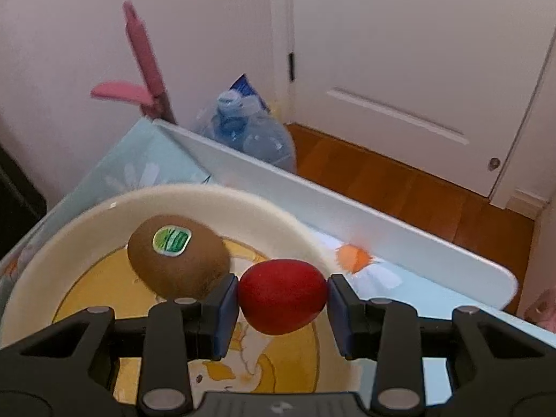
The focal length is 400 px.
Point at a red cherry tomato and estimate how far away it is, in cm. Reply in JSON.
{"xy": [281, 293], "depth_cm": 12.5}
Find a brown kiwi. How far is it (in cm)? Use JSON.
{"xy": [201, 261], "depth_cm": 20.5}
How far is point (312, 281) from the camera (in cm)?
12.8
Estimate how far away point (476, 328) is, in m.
0.078
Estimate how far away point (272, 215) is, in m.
0.230
